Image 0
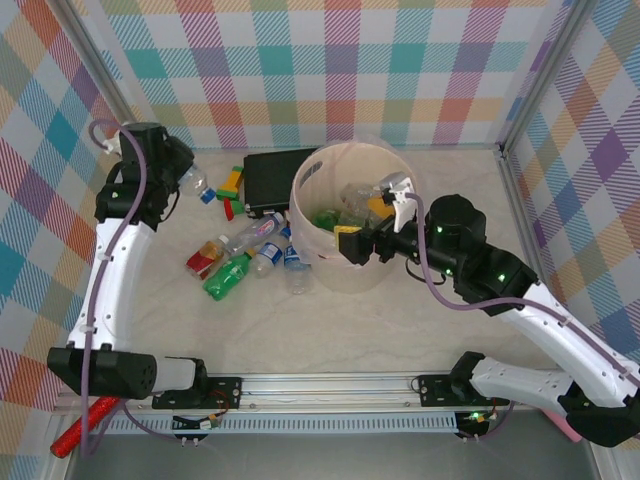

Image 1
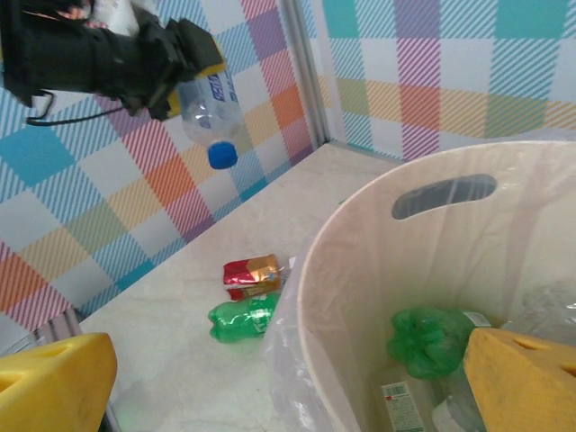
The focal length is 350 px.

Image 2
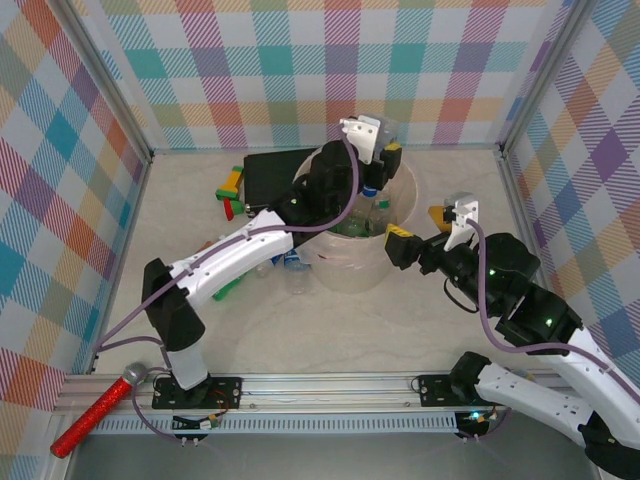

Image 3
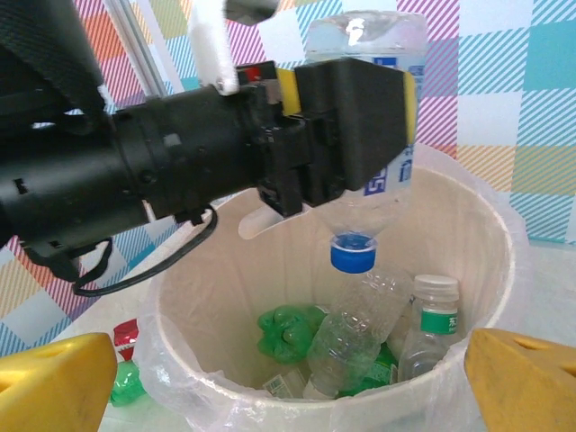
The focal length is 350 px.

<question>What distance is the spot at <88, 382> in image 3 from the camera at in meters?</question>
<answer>about 0.082m</answer>
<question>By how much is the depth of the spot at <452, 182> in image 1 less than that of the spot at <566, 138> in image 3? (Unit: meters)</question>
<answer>0.231m</answer>
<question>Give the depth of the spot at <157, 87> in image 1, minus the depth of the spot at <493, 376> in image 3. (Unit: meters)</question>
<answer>0.268m</answer>
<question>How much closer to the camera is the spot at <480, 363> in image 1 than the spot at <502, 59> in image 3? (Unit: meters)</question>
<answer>0.422m</answer>
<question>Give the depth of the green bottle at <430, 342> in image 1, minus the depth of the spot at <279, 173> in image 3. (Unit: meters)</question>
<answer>0.147m</answer>
